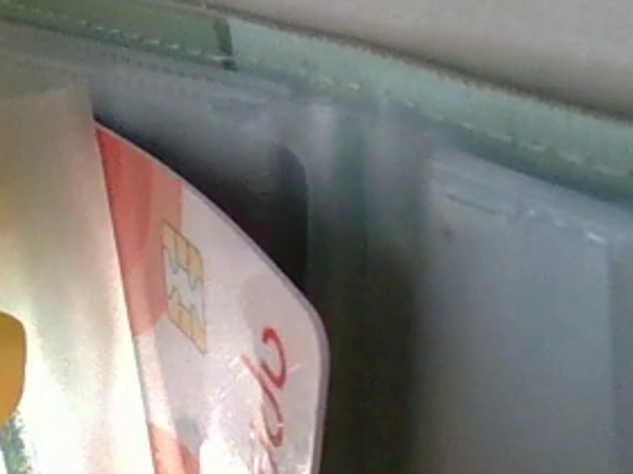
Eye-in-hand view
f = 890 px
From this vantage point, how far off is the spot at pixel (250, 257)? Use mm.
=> around 74 mm
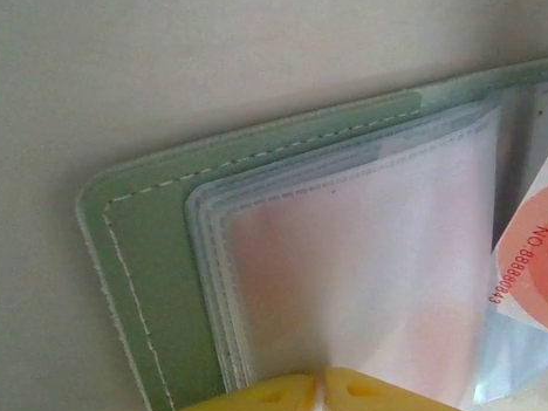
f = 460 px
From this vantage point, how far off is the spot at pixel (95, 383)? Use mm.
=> around 81 mm
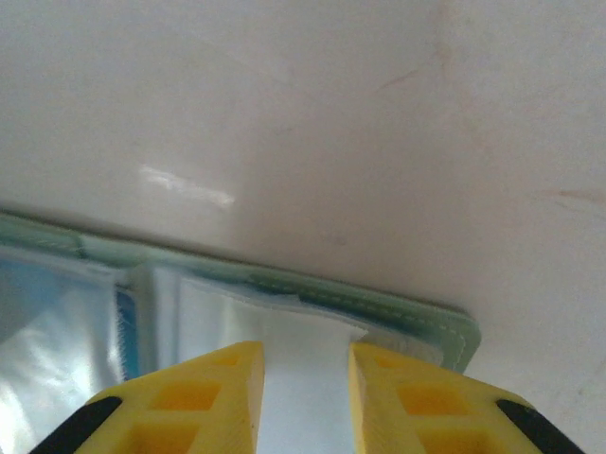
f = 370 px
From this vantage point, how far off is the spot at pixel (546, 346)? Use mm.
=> around 93 mm
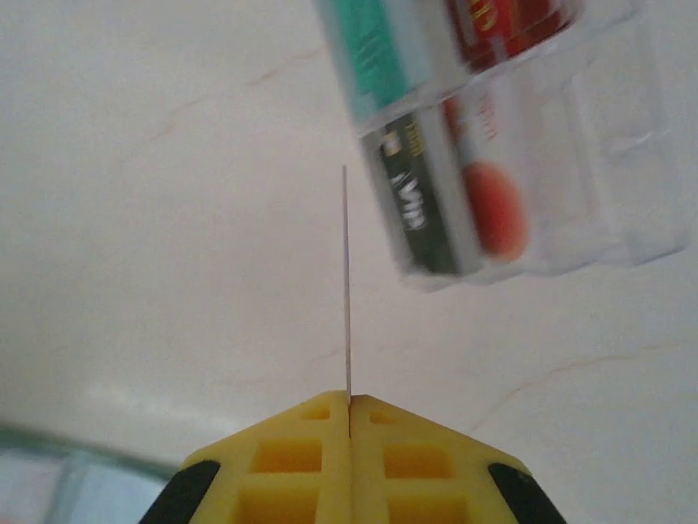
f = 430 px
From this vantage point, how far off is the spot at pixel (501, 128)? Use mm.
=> around 210 mm
